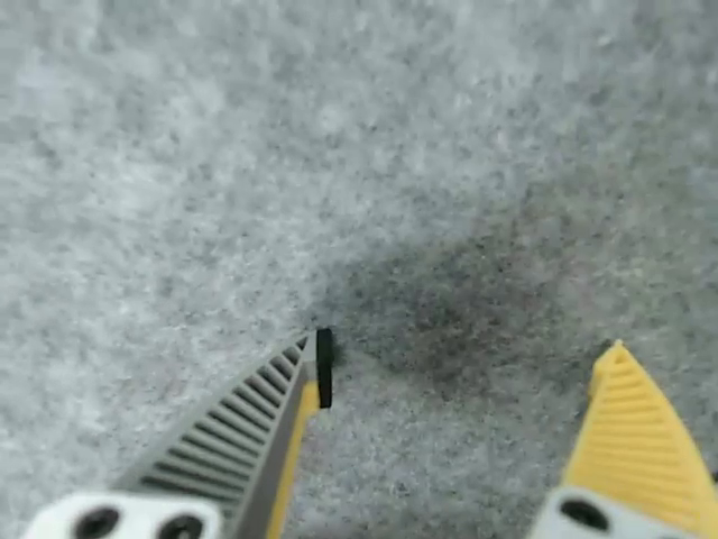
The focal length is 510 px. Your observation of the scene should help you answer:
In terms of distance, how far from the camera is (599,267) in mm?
107

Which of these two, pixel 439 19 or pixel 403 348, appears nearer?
pixel 439 19

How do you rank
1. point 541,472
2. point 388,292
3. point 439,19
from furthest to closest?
1. point 541,472
2. point 388,292
3. point 439,19

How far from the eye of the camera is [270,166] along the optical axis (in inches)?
3.85

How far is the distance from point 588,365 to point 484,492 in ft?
0.151

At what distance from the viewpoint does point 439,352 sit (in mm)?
117

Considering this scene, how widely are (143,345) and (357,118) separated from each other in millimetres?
69

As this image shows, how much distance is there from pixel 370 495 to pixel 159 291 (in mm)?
78

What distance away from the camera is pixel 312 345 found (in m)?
0.112

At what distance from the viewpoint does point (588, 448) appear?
0.095 metres

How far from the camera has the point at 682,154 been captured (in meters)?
0.096

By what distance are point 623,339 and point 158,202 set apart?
10.4 cm

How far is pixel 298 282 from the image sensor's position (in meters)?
0.109

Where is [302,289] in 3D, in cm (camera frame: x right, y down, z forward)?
(-0.9, 0.5, 11.0)

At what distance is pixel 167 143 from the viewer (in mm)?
96

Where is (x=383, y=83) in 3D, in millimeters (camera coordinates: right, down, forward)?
(7, -32, 91)

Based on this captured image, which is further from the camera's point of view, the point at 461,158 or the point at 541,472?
the point at 541,472

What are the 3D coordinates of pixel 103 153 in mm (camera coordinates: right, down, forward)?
(-46, -21, 97)

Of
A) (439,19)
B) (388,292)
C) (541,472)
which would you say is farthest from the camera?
(541,472)

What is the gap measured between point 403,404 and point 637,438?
5.0 centimetres

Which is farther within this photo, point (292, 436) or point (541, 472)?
point (541, 472)

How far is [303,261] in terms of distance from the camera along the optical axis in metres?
0.107
